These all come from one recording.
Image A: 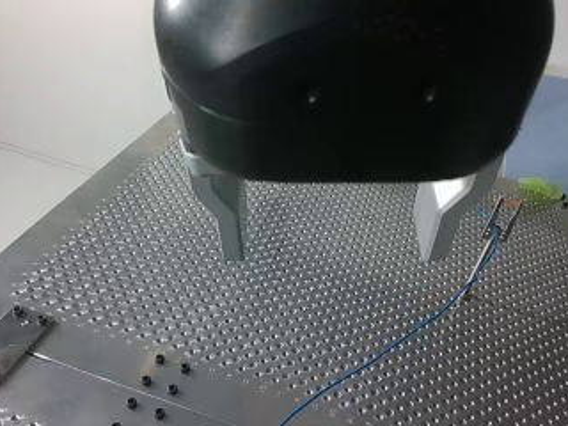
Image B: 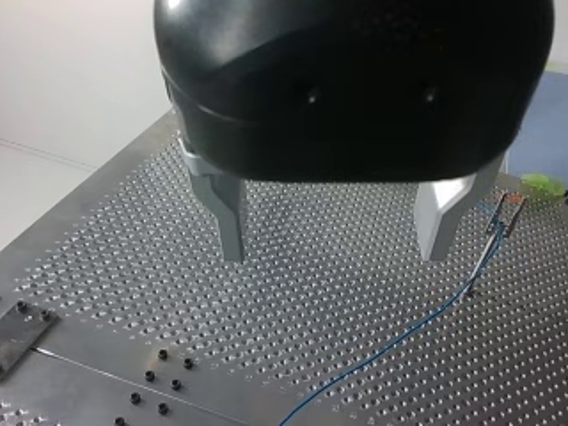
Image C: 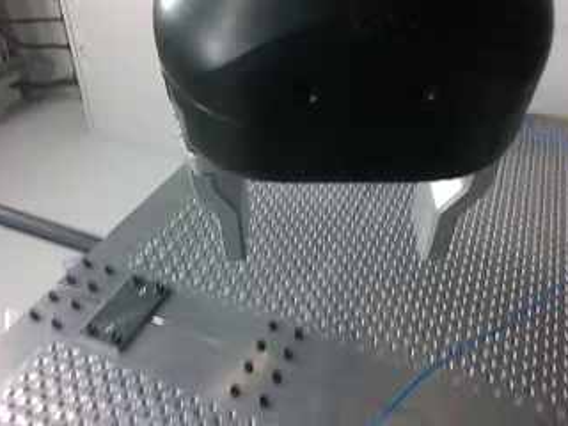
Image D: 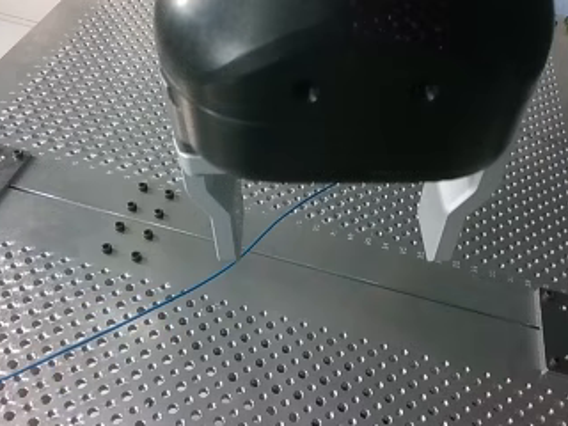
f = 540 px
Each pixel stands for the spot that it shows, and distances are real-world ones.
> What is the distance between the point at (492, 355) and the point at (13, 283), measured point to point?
46.0 cm
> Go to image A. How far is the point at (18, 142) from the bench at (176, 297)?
164.3 cm
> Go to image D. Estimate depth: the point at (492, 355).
52.1 cm
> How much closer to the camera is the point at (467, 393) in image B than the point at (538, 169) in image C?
23.7 cm
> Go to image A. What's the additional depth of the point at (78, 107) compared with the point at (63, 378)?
130.8 cm
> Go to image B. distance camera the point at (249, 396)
56.9 cm
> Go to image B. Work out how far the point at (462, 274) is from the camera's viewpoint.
79.7 cm
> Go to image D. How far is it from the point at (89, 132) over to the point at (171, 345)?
29.9 cm
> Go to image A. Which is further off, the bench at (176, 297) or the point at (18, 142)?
the point at (18, 142)
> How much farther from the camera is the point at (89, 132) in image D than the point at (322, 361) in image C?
9.9 cm
